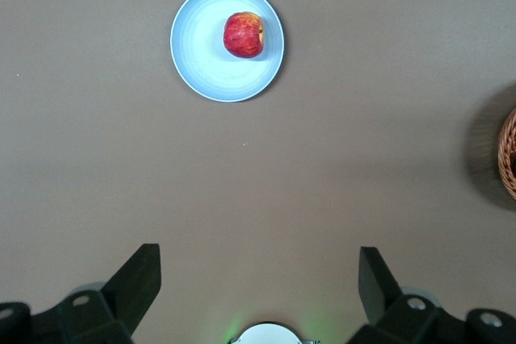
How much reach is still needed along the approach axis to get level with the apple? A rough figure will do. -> 0.38 metres from the fingertips.
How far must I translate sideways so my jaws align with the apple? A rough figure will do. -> 0.05 metres left, approximately.
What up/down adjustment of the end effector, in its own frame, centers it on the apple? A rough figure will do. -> Just 0.19 metres up.
